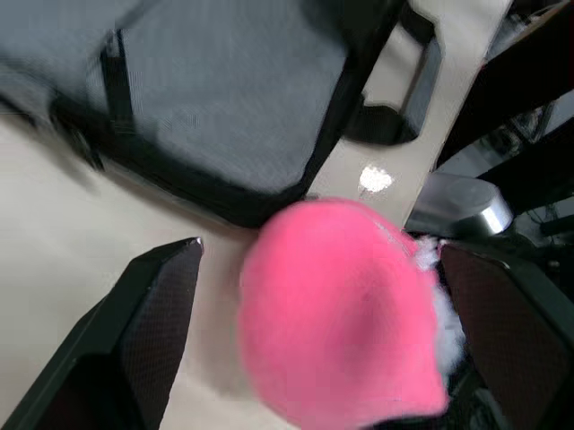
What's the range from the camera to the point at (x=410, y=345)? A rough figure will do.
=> 10 cm.
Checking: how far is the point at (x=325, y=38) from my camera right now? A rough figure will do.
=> 21 cm.
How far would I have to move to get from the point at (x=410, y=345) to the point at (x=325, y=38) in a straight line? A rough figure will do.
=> 18 cm.
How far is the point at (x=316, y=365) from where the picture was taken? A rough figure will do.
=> 11 cm.
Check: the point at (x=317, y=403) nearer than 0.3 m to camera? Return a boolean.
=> True
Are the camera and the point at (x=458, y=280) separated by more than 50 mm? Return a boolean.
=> True
